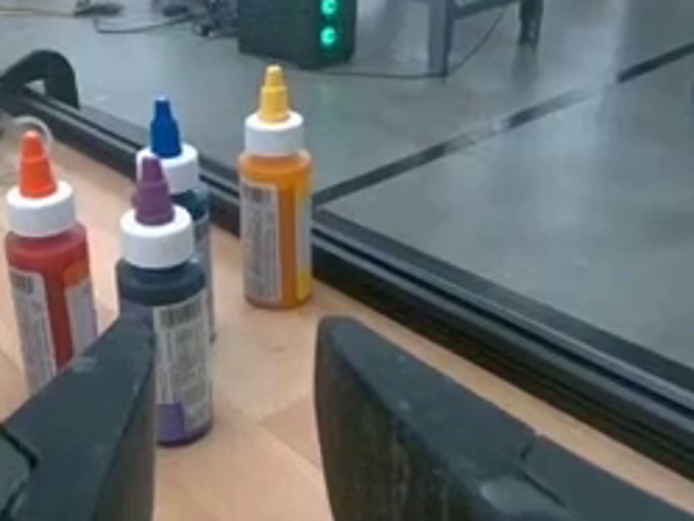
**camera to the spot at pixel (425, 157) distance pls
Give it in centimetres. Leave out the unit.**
328

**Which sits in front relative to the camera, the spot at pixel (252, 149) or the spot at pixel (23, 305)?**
spot at pixel (23, 305)

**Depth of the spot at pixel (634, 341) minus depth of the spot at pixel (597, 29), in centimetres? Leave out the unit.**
-238

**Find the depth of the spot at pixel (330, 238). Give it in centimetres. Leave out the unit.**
50

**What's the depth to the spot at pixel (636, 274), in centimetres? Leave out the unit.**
261

